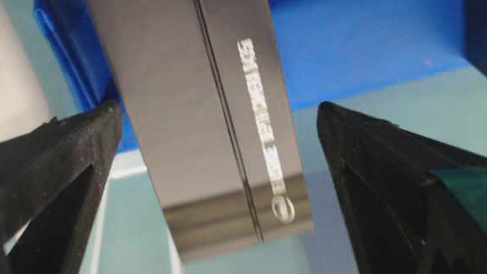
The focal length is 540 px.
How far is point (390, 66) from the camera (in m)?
0.28
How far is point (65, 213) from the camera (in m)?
0.14
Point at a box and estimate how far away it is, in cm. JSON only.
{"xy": [198, 65], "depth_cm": 16.9}
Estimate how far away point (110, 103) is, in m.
0.16
